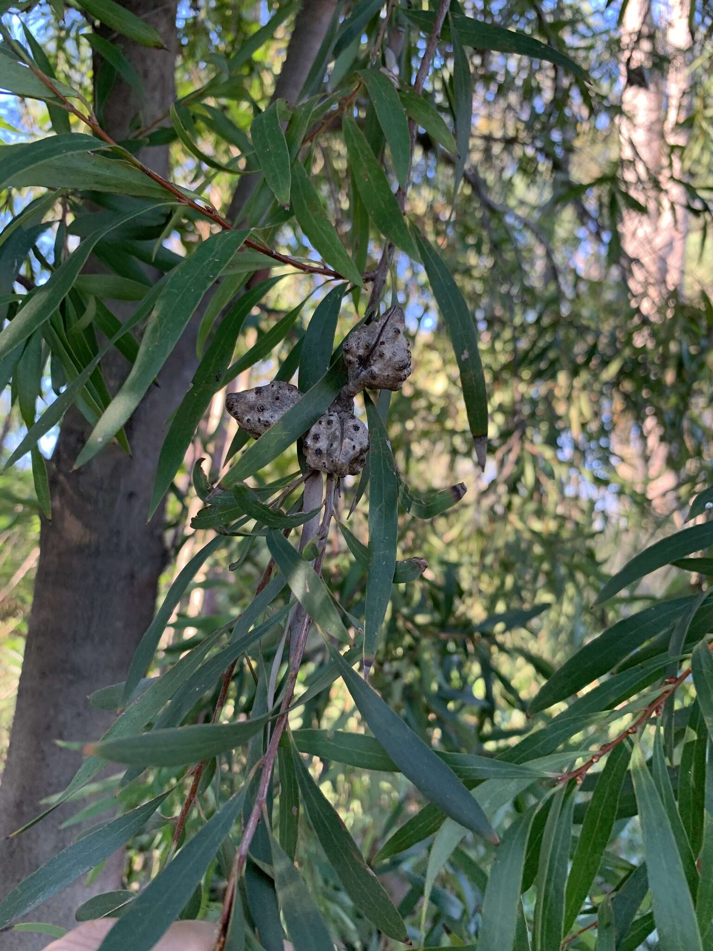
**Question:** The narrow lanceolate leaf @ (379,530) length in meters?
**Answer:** 0.082 metres, roughly.

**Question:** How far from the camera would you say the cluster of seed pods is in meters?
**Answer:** 0.404 metres or so.

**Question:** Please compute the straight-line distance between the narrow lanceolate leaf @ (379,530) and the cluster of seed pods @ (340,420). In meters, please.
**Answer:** ~0.039 metres

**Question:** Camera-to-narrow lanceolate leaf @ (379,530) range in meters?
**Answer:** Roughly 0.391 metres.

